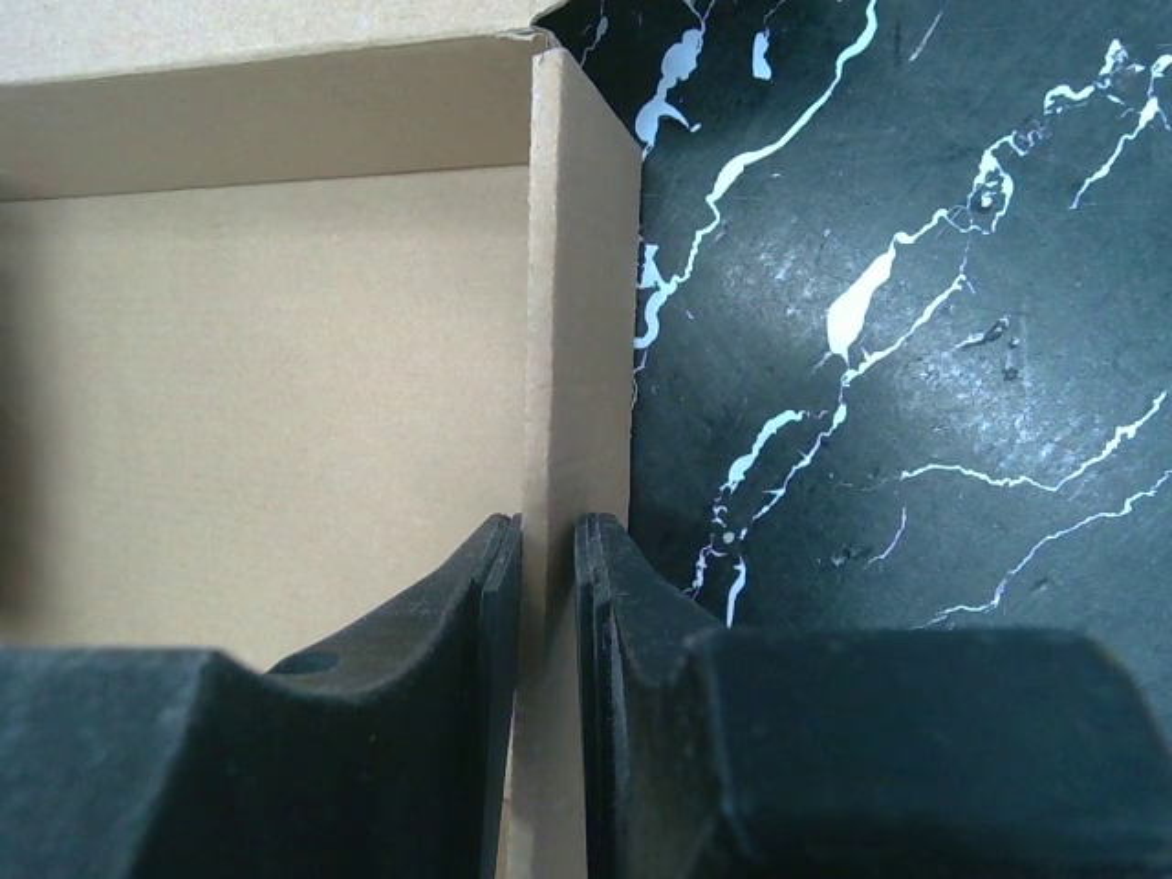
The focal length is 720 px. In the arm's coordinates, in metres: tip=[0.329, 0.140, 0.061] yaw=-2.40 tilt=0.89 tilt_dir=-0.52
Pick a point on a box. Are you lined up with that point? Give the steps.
Box: pixel (319, 257)
Where the gripper would land if lowered vertically: (612, 502)
Offset right in the picture ≈ -0.088 m
Offset up in the picture ≈ 0.070 m
Picture right, in the arm's axes = (cos(yaw), sin(yaw)) = (cos(-2.40), sin(-2.40)) = (-0.737, -0.675)
Picture up, in the arm's axes = (-sin(yaw), cos(yaw)) = (0.675, -0.737)
Move = offset right * picture right + offset up * picture up = -0.088 * (-0.737, -0.675) + 0.070 * (0.675, -0.737) = (0.112, 0.008) m
Target = tip + move = (0.329, 0.140) + (0.112, 0.008) = (0.441, 0.148) m
Distance to move = sqrt(0.112^2 + 0.008^2) = 0.112 m
Lined up (within 0.02 m)? 0.112 >= 0.02, so no
